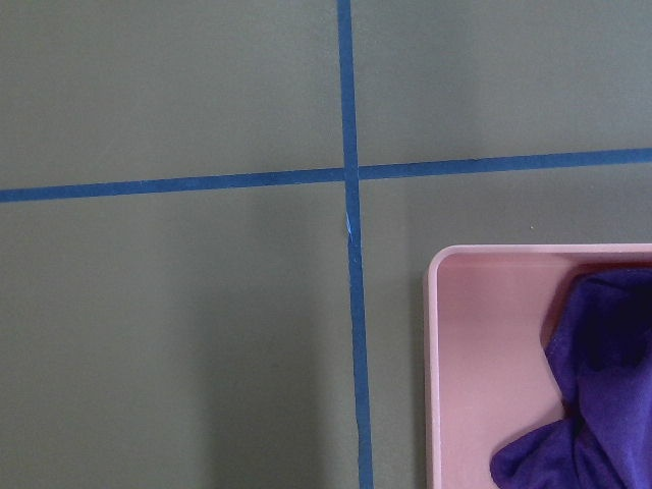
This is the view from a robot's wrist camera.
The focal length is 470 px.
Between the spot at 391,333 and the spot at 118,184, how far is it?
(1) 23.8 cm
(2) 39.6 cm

1

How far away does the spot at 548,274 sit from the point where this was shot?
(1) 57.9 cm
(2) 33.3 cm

2

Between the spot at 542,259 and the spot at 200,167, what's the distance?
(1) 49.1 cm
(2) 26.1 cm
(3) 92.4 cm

2

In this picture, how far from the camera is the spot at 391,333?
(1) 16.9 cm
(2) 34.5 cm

2

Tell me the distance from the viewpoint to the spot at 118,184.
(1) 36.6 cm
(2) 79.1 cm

1

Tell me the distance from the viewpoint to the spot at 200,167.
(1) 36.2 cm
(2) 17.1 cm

1

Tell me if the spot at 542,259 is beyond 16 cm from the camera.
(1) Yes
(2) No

1

